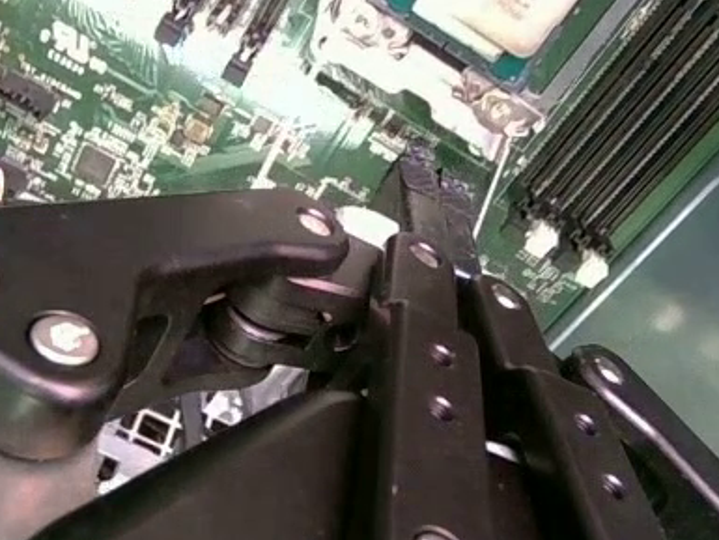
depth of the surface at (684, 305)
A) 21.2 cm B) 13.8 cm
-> A
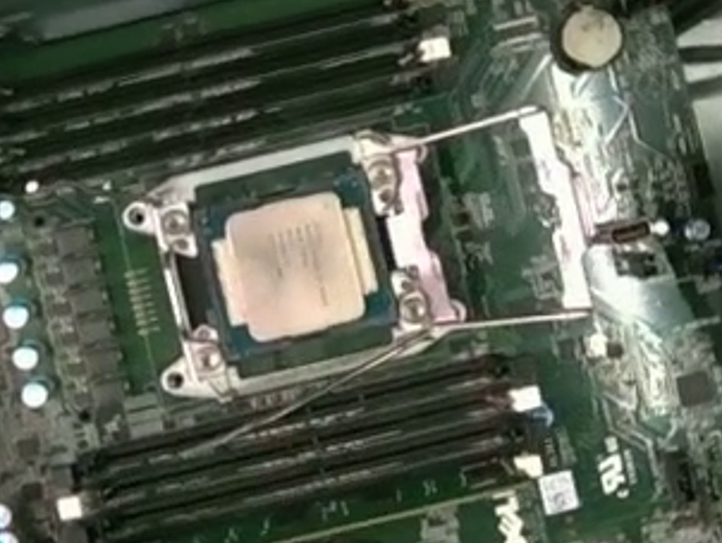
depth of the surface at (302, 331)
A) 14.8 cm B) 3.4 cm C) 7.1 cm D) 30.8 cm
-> D
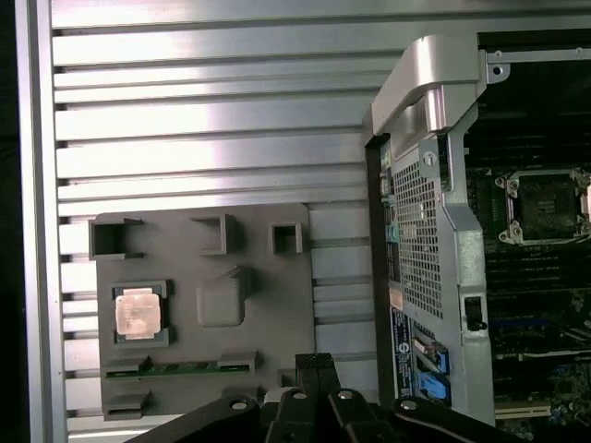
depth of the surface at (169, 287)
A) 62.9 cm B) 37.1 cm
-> B
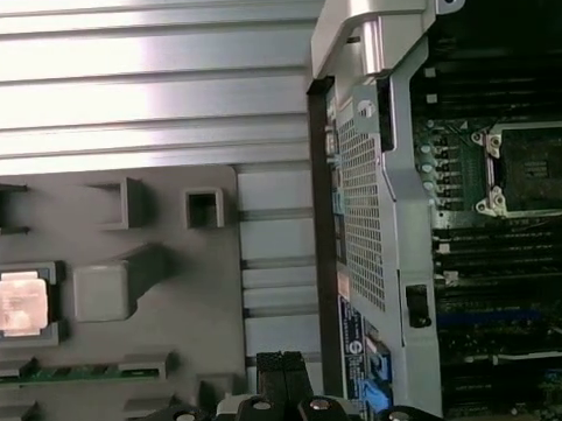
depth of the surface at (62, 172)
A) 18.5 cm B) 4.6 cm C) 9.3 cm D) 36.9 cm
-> D
